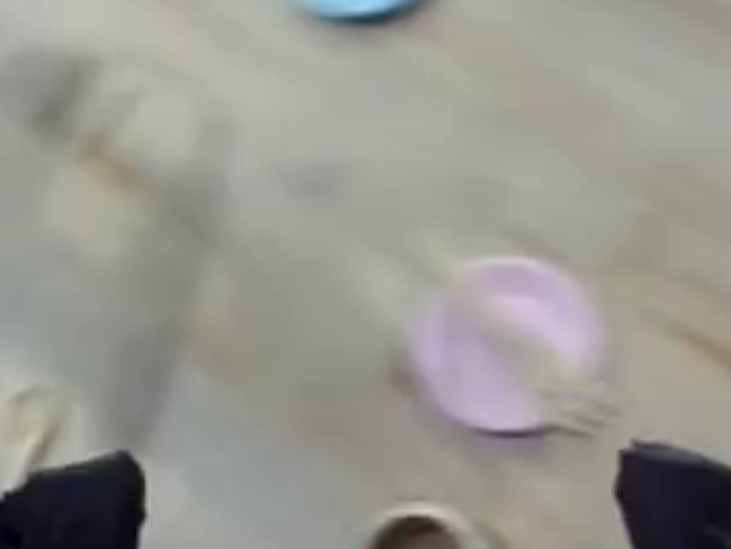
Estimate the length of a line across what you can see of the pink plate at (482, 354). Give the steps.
True span: about 8.1 cm
Opposite edges: (442, 410), (573, 279)
Apparent span = sqrt((573 - 442)^2 + (410 - 279)^2) = 185 px
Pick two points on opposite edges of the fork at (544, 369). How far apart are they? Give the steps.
True span: about 7.8 cm
Opposite edges: (483, 293), (593, 430)
Apparent span = sqrt((593 - 483)^2 + (430 - 293)^2) = 176 px
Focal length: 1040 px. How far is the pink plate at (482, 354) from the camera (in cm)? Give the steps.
Depth = focal length * true span / apparent span = 1040 * 8.1 / 185 = 45.5 cm
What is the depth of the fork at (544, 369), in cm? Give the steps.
Depth = focal length * true span / apparent span = 1040 * 7.8 / 176 = 46.1 cm
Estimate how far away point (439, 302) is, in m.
0.465
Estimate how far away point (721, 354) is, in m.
0.447
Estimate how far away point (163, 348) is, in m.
0.497
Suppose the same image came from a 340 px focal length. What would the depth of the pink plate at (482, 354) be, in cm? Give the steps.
Depth = focal length * true span / apparent span = 340 * 8.1 / 185 = 14.9 cm
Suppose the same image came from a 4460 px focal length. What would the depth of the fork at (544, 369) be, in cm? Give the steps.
Depth = focal length * true span / apparent span = 4460 * 7.8 / 176 = 197.7 cm
